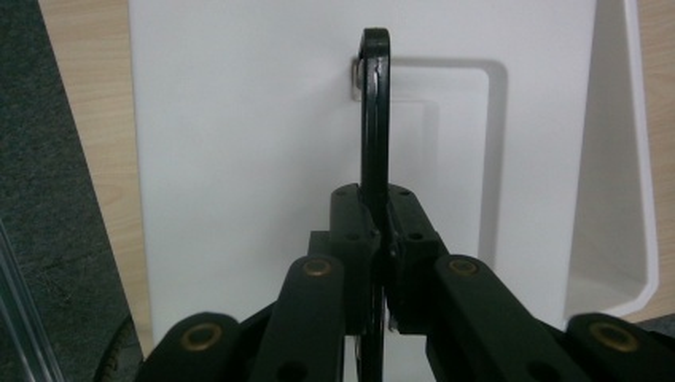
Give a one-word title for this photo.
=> Gripper
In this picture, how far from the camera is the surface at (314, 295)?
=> 6.5 cm
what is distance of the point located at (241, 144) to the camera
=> 16.2 cm
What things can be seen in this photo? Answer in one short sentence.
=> A black gripper, a long thin black object, a large white plastic container, a light wooden surface and dark carpet are in view.
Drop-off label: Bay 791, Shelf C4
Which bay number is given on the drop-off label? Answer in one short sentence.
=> The label gives bay 791.
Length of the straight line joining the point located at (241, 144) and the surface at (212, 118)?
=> 1.7 cm
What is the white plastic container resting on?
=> On a light wooden surface
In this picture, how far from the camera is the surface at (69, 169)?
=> 89.8 cm
